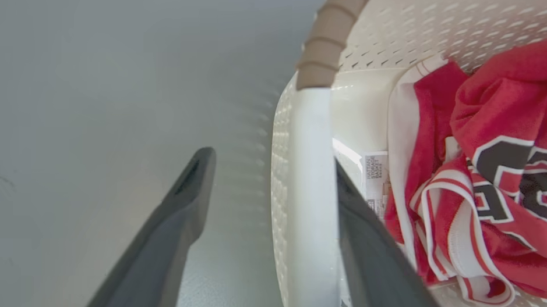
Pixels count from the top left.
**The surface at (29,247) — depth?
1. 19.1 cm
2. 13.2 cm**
1

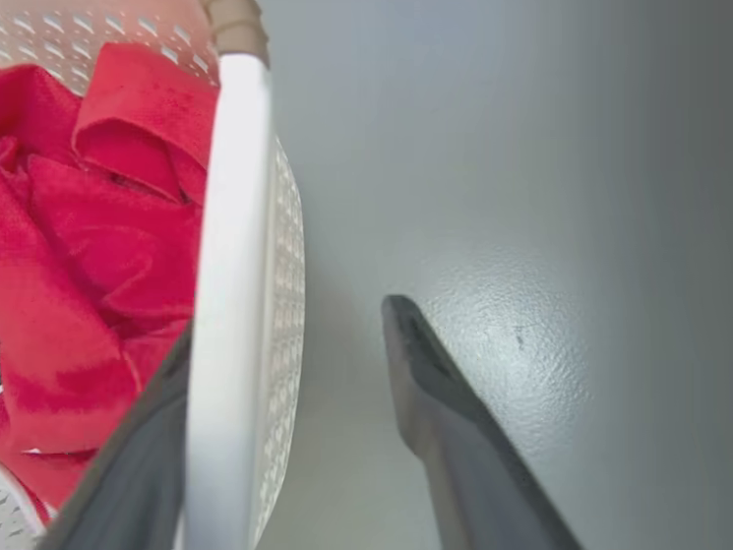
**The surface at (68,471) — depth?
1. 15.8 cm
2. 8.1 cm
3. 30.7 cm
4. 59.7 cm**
1

